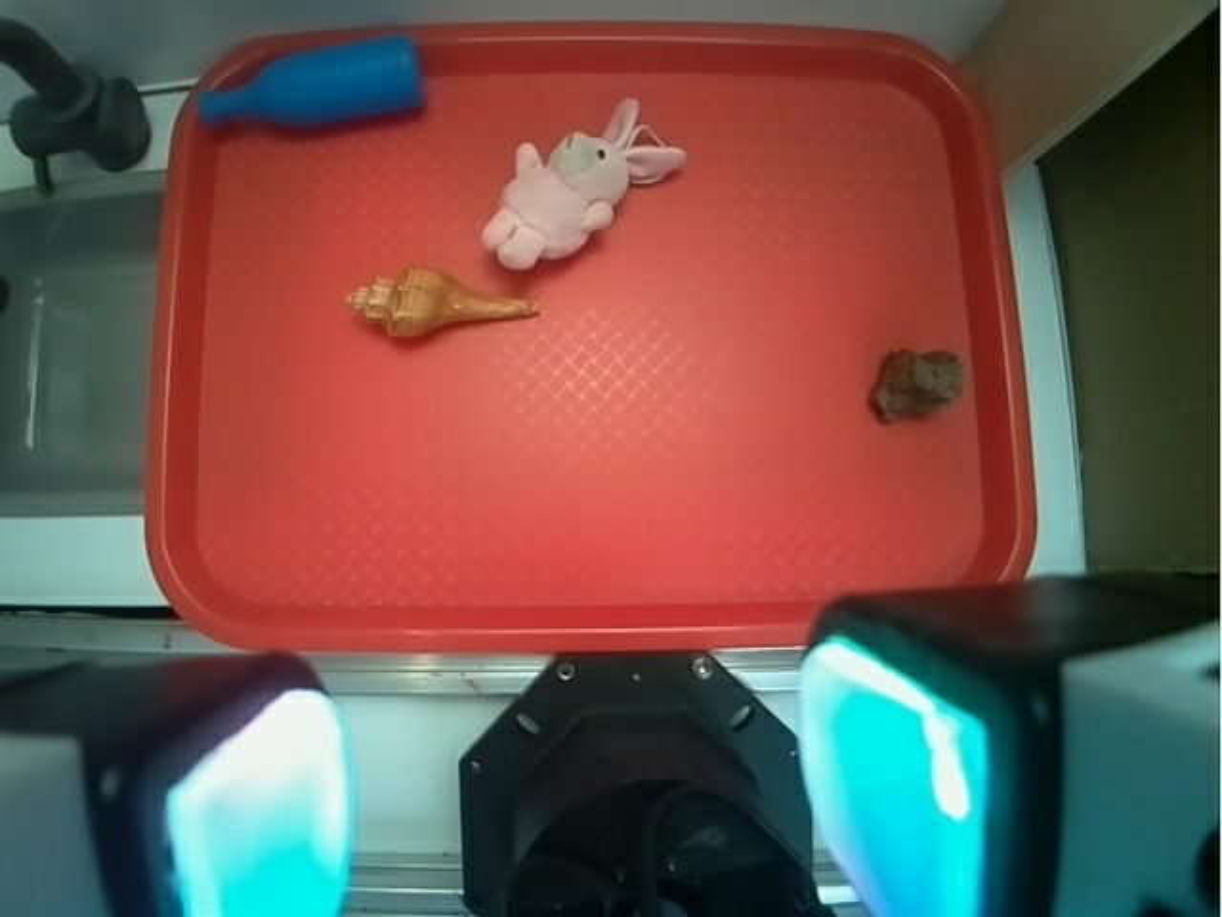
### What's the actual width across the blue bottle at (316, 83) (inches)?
1.3 in.

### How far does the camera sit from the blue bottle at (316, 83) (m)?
0.285 m.

